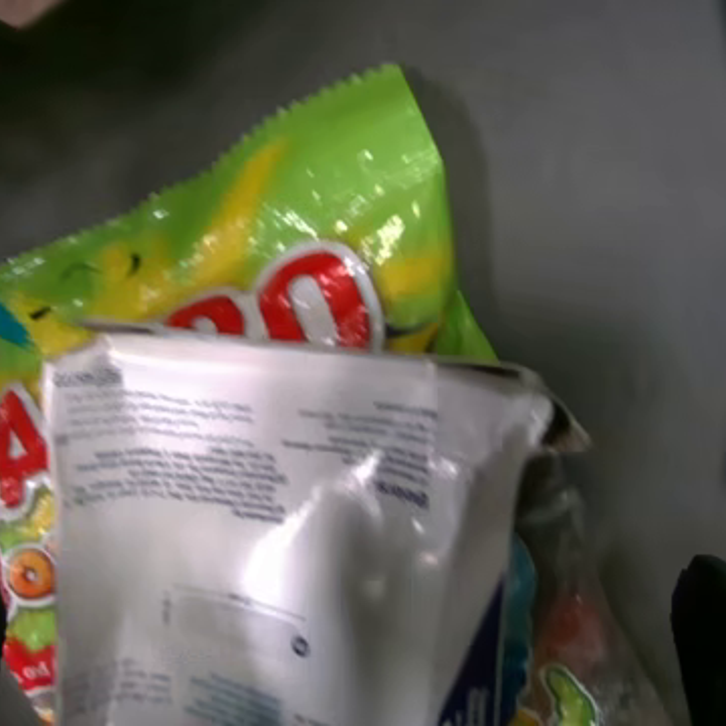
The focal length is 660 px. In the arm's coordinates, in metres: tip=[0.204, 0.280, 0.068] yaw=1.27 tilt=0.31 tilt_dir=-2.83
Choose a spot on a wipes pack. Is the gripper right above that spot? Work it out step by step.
Wipes pack: at (289, 476)
Going straight down, the gripper lands at: (341, 578)
Error right in the picture ~ -0.009 m
Error up in the picture ~ 0.014 m
Picture right, in the arm's axes = (cos(yaw), sin(yaw)) = (cos(1.27), sin(1.27)) = (0.296, 0.955)
Picture up, in the arm's axes = (-sin(yaw), cos(yaw)) = (-0.955, 0.296)
Move = error right * picture right + error up * picture up = -0.009 * (0.296, 0.955) + 0.014 * (-0.955, 0.296) = (-0.016, -0.004) m
Goal = tip + move = (0.204, 0.280) + (-0.016, -0.004) = (0.188, 0.276) m
Length of the move = sqrt((-0.016)**2 + (-0.004)**2) = 0.016 m
Lined up (within 0.02 m)? 0.016 < 0.02, so yes
